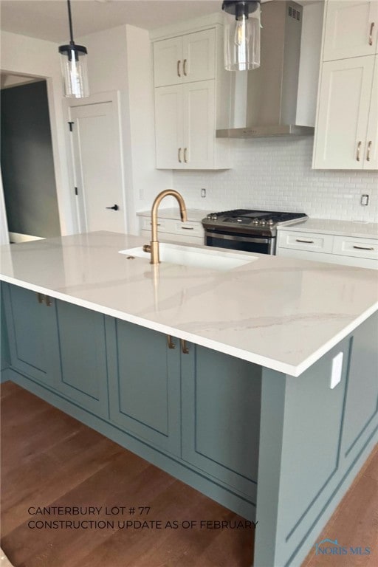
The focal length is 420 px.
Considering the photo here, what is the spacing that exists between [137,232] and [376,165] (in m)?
2.46

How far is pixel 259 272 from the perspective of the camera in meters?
1.99

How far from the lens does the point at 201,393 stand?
1.72 m

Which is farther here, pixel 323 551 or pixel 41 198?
pixel 41 198

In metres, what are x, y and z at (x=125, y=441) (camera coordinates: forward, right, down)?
(2.17, -0.32, 0.81)

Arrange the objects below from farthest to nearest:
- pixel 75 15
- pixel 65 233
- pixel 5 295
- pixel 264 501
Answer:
pixel 65 233, pixel 75 15, pixel 5 295, pixel 264 501

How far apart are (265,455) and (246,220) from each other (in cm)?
270

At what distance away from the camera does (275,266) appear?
211 cm

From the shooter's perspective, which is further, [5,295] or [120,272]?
[5,295]

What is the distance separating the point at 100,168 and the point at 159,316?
3.65 metres

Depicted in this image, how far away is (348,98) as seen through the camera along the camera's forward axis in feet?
10.8

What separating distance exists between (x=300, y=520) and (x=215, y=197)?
3679 mm

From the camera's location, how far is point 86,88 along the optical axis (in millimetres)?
2193

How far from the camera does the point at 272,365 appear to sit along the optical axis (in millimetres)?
1107

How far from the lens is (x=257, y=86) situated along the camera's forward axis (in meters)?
3.82

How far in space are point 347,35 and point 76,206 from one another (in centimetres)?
330

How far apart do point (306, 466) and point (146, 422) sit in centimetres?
81

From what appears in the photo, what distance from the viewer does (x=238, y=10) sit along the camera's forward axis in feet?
4.98

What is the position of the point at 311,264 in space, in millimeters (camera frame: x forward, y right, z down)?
(2139, 619, -95)

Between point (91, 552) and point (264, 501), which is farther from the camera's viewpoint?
point (91, 552)

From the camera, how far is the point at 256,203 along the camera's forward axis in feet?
14.4

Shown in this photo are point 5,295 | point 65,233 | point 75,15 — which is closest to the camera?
point 5,295

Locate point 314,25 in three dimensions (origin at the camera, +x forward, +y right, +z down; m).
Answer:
(3.66, 1.08, -2.24)
